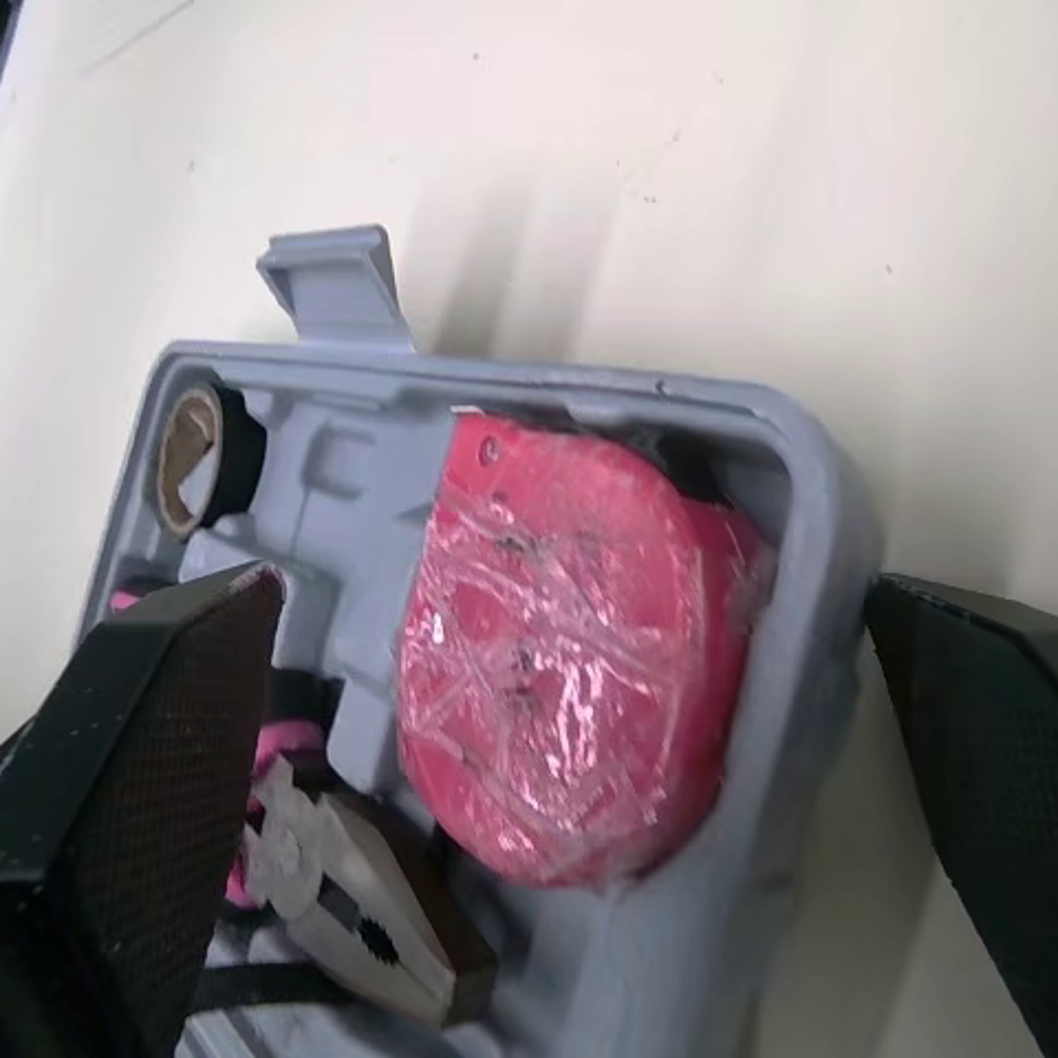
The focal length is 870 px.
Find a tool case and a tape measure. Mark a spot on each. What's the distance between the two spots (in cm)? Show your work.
Tool case: at (810, 576), depth ≈ 8.2 cm
Tape measure: at (567, 660), depth ≈ 10.0 cm
Difference in the image plane ≈ 2.4 cm
Depth difference = 10.0 − 8.2 = 1.8 cm
Distance = √(difference in the image plane² + depth difference²) = √(2.4² + 1.8²) = 3.0 cm
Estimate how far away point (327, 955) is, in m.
0.13
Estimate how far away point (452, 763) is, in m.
0.11
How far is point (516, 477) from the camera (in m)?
0.11
